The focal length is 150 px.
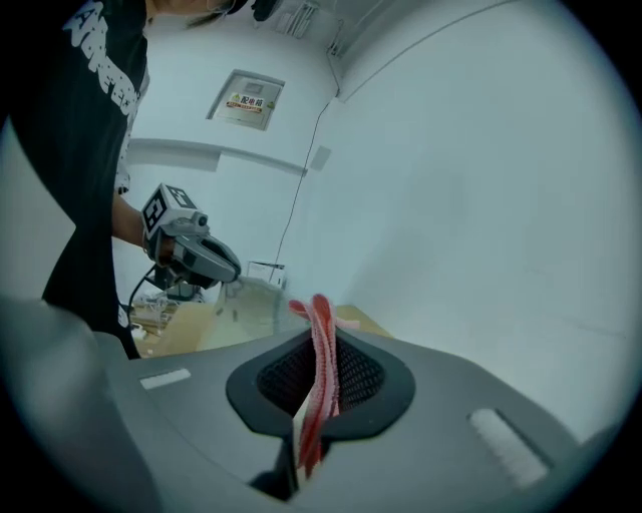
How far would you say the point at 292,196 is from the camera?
1147 mm

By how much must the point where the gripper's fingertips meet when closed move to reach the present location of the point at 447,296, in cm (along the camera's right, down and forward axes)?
(32.0, 5.4, 20.2)

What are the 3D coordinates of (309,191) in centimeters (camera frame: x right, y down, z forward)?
(-11.0, -50.5, 118.2)

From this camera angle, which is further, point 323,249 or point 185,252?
point 323,249

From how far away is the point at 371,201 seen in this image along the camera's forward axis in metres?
0.602

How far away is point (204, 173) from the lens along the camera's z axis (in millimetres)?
893

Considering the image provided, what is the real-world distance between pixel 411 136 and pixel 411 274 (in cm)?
49.9

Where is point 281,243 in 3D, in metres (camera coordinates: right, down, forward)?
(-0.335, -0.077, 1.193)

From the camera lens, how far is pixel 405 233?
44.8 centimetres

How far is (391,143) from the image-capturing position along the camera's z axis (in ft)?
1.686

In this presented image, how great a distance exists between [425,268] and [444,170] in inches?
11.42

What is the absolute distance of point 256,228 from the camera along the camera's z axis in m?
1.096

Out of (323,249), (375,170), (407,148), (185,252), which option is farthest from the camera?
(323,249)

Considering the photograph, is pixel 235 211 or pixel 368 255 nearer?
pixel 368 255

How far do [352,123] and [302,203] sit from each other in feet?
2.257

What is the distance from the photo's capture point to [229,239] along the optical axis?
1.035 metres

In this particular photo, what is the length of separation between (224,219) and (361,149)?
102.4cm

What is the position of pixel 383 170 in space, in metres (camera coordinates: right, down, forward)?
(0.249, -0.339, 0.551)

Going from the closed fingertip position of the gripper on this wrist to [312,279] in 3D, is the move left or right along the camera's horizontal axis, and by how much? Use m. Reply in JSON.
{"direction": "left", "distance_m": 0.058}

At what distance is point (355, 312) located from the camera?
560 mm

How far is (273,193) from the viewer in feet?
3.566

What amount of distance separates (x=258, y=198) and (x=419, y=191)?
104.4cm

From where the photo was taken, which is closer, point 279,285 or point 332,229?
point 332,229

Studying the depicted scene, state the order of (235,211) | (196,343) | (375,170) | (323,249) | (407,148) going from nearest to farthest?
1. (196,343)
2. (407,148)
3. (375,170)
4. (323,249)
5. (235,211)

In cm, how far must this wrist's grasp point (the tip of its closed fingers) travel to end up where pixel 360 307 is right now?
52.9

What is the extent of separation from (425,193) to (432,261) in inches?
8.11

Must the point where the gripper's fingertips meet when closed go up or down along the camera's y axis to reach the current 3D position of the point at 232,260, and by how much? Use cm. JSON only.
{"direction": "up", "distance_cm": 4.4}
